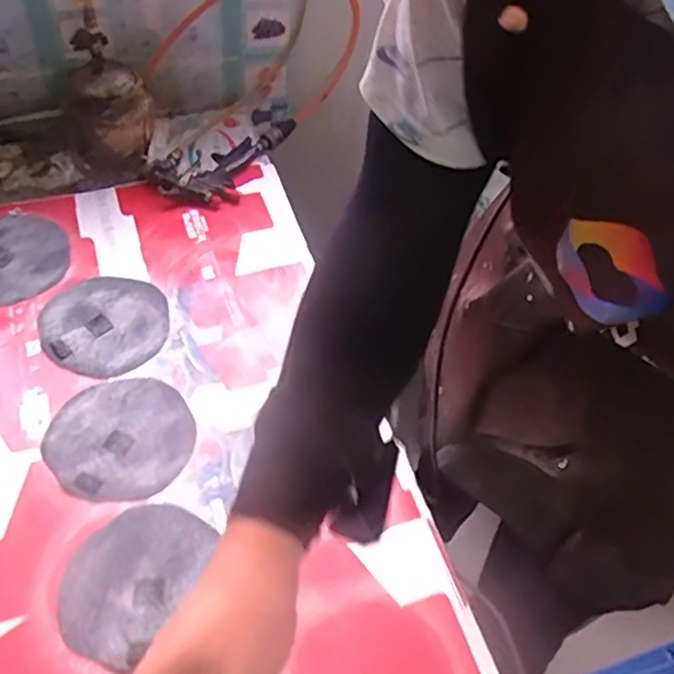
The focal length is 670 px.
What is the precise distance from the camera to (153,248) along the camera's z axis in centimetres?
90.0

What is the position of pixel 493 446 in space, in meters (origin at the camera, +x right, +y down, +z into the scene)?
(0.160, 0.112, 0.685)

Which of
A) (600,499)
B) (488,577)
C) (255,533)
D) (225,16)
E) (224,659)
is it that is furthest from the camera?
(225,16)

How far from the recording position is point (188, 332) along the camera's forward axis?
0.806 m

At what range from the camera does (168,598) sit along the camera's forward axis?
0.613m

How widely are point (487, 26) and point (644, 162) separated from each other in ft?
0.305

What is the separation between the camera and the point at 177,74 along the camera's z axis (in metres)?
1.104

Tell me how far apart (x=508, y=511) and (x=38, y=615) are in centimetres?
47.8

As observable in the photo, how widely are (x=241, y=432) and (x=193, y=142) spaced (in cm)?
54.1

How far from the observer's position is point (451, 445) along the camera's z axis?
72.9cm

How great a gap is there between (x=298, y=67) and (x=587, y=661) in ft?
3.377

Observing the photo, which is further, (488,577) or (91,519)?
(488,577)

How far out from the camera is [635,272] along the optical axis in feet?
1.129

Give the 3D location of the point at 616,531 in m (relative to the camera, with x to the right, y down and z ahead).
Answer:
(0.251, 0.175, 0.602)

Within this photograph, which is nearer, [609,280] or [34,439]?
[609,280]

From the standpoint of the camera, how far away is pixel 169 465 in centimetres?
69.8

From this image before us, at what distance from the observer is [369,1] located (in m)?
1.121

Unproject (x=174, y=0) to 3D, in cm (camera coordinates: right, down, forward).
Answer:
(-24.6, -51.0, 101.6)

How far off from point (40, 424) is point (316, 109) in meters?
0.657

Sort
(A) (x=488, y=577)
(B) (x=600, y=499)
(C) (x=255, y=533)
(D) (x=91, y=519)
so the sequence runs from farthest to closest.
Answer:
(A) (x=488, y=577) > (D) (x=91, y=519) > (B) (x=600, y=499) > (C) (x=255, y=533)

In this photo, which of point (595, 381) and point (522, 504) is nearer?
point (595, 381)

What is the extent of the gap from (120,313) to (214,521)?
0.303 m

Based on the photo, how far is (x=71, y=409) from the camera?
2.426ft
